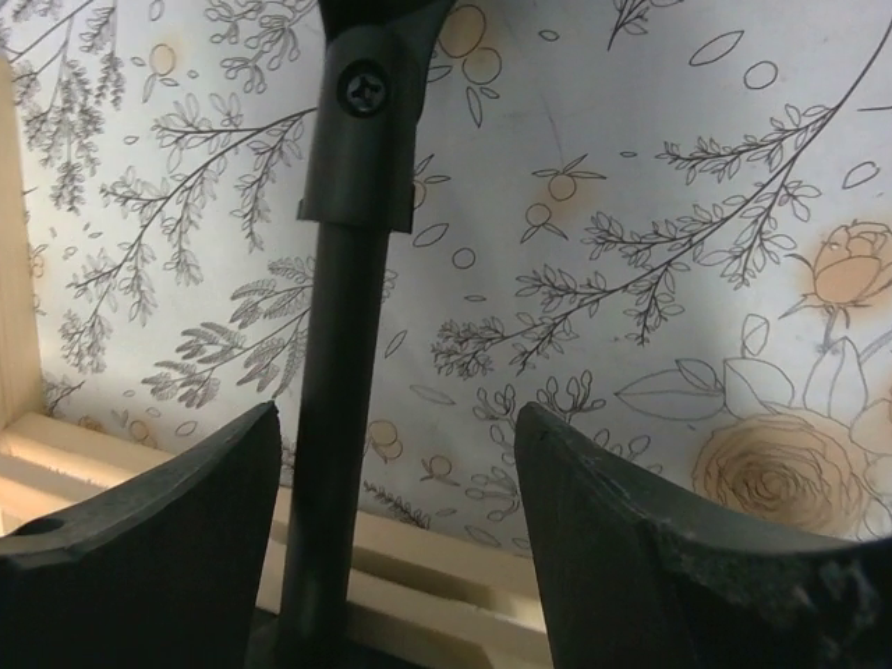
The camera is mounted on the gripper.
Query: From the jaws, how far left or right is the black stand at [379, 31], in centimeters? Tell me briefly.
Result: Best guess: 0.3 cm to the left.
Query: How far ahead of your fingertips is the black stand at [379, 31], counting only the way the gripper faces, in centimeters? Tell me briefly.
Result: The black stand at [379, 31] is 3.9 cm ahead.
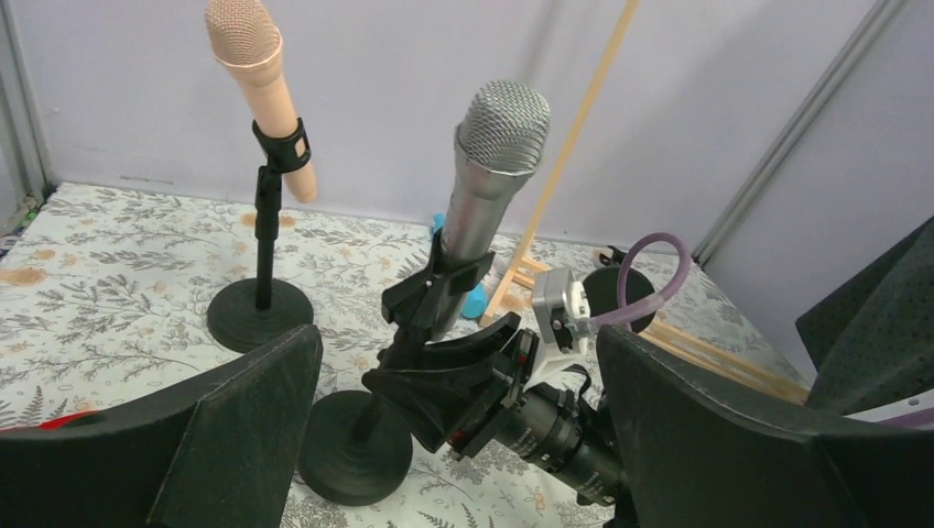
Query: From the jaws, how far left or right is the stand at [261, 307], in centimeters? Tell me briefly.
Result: Best guess: 22.9 cm to the left.
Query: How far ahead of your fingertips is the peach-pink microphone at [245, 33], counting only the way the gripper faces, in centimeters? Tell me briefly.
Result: The peach-pink microphone at [245, 33] is 25.0 cm ahead.
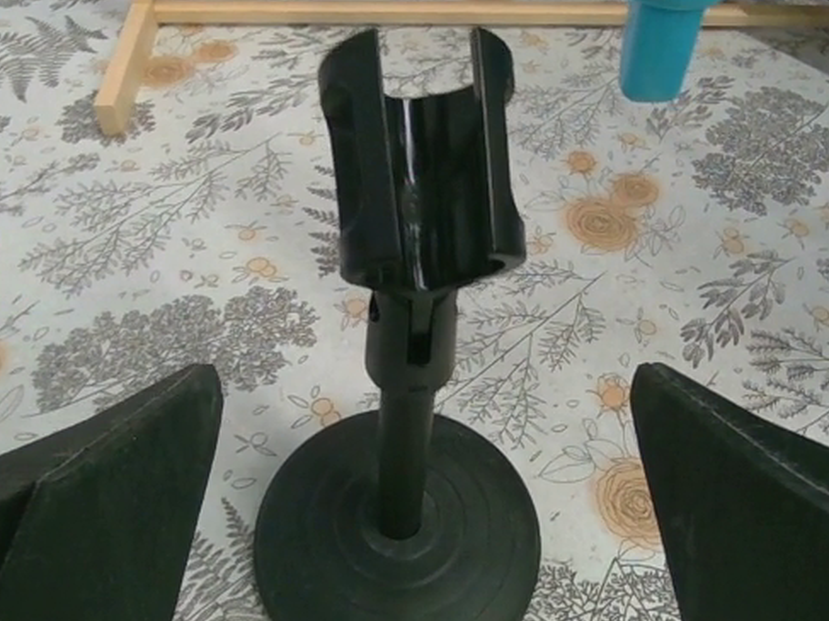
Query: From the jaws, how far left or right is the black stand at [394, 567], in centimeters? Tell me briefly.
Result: Best guess: 1.5 cm to the left.
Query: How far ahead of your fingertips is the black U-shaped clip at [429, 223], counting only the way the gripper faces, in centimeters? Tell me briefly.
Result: The black U-shaped clip at [429, 223] is 2.5 cm ahead.
